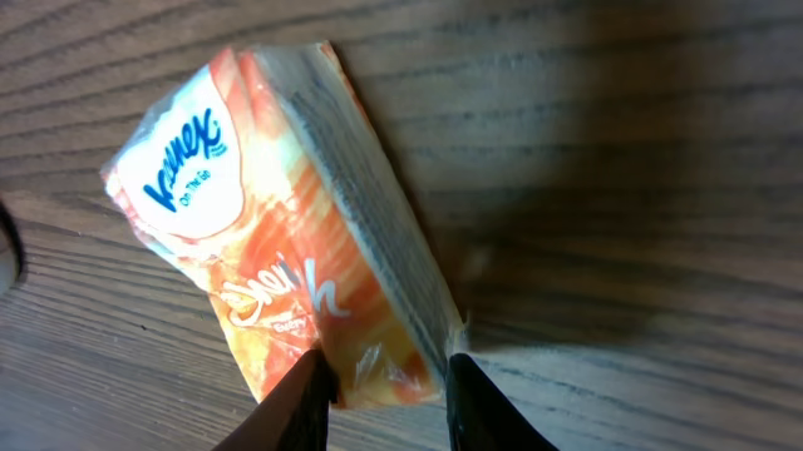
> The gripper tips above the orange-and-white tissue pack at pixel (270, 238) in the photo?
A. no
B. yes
A
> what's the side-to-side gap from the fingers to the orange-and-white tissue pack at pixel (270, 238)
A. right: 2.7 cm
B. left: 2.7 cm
B
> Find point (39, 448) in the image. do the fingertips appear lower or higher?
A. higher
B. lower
A
